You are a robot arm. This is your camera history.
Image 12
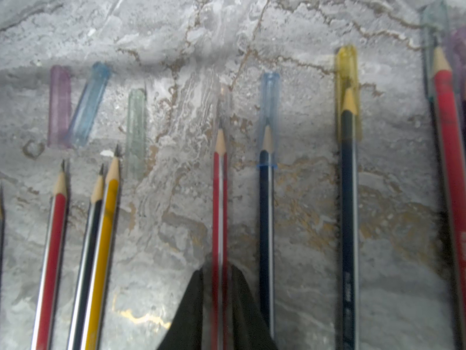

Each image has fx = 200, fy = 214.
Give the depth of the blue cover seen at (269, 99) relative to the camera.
~0.109 m

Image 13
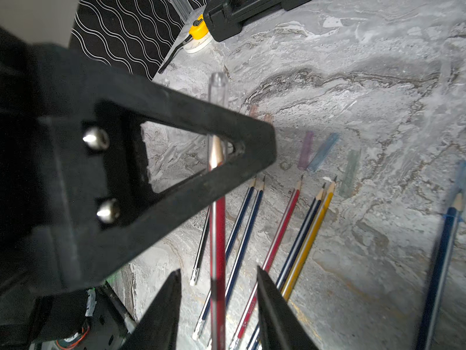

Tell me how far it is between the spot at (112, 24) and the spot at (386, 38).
~0.650 m

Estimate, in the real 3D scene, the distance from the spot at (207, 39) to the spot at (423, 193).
~0.506 m

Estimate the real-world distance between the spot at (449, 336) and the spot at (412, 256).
~0.047 m

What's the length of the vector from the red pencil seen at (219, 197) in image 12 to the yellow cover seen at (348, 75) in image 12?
~0.090 m

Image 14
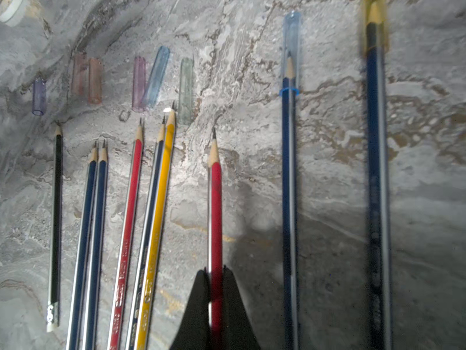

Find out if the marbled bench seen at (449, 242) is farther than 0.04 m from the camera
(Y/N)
Y

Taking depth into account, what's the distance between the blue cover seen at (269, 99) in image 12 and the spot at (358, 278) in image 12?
~0.091 m

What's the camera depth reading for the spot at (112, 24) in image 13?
~0.530 m

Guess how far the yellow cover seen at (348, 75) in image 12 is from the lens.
~0.106 m

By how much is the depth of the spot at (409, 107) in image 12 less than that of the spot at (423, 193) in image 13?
0.073 m

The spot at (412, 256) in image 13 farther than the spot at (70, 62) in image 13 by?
~0.114 m

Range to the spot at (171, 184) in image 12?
~0.106 m

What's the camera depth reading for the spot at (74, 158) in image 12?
~0.109 m

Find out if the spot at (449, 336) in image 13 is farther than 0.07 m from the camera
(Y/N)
Y

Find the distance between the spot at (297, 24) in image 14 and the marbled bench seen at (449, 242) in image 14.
~0.126 m

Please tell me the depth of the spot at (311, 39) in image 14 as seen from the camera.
~0.118 m

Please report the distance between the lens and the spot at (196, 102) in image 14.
~0.141 m

